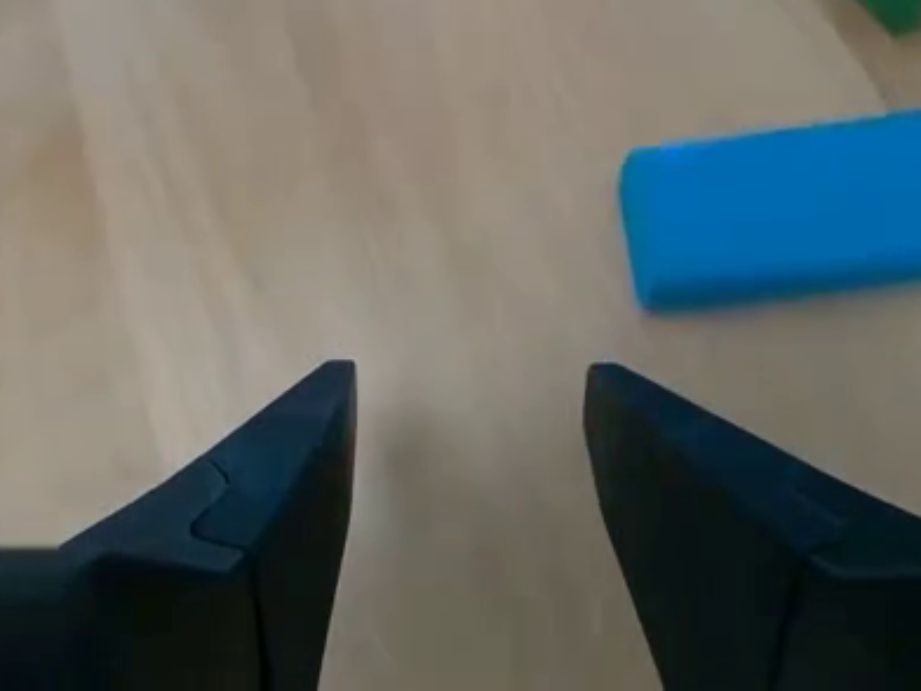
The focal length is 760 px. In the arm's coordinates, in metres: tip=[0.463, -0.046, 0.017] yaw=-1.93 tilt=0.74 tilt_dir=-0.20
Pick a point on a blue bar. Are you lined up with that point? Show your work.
Blue bar: pixel (879, 198)
Going straight down, the gripper lands at: (479, 431)
Error right in the image: about 0.061 m
Error up in the image: about 0.030 m
Image right, in the arm's axes = (cos(yaw), sin(yaw)) = (cos(-1.93), sin(-1.93)) = (-0.352, -0.936)
Image up, in the arm's axes = (-sin(yaw), cos(yaw)) = (0.936, -0.352)
Move = error right * image right + error up * image up = 0.061 * (-0.352, -0.936) + 0.030 * (0.936, -0.352) = (0.007, -0.068) m
New position = tip + move = (0.463, -0.046) + (0.007, -0.068) = (0.470, -0.114) m
Length of the move = sqrt(0.007^2 + (-0.068)^2) = 0.068 m
Lined up (within 0.02 m)? 0.068 >= 0.02, so no
